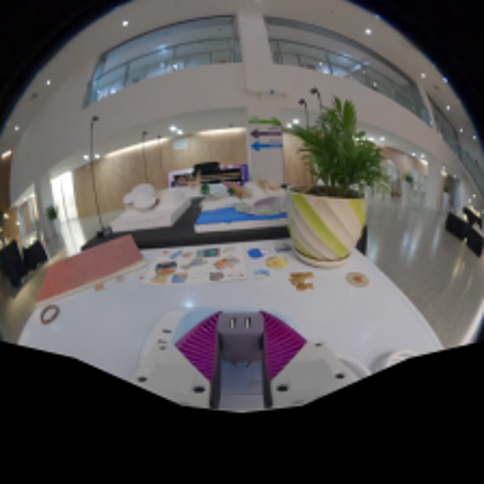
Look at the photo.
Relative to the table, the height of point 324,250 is 49 millimeters.
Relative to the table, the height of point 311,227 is 93 millimeters.
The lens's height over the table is 209 millimeters.
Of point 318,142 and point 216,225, point 318,142 is higher.
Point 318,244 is 61 millimeters above the table.
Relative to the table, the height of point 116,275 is 0 millimeters.
